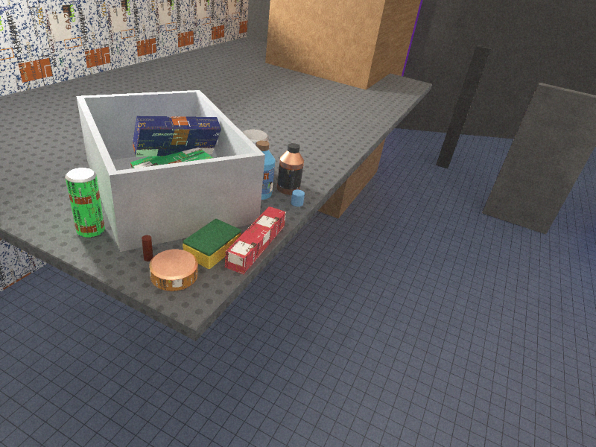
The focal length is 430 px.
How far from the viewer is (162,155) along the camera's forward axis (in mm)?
1025

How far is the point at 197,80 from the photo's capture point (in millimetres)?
1757

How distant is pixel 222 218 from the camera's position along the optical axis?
0.93m

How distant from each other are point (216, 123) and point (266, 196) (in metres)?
0.21

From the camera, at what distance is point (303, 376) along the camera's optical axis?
149.0 cm

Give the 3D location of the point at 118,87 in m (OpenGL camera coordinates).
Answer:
(-0.654, 0.496, -1.577)

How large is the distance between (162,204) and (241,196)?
6.54 inches

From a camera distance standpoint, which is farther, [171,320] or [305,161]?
[305,161]

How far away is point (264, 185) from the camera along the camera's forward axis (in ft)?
3.42

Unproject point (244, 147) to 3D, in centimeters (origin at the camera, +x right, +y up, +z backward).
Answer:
(-11.5, 16.6, -93.7)

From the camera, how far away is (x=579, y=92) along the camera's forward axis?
209.5 centimetres

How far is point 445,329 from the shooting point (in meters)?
1.76

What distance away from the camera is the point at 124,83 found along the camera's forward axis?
1623 mm

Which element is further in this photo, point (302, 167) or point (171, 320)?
point (302, 167)

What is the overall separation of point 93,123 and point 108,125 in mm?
178

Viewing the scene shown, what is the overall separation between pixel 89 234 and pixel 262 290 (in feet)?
3.36

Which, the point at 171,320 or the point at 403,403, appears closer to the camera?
the point at 171,320

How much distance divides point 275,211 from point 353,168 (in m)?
0.43

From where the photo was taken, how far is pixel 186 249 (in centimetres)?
83.9

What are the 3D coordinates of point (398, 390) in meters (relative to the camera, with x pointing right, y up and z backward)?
(0.349, -0.576, -1.494)

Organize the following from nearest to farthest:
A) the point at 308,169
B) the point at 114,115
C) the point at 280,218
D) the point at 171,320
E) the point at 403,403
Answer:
the point at 171,320
the point at 280,218
the point at 114,115
the point at 308,169
the point at 403,403

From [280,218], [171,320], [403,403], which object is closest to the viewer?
[171,320]

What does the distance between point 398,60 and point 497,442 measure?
1.82m
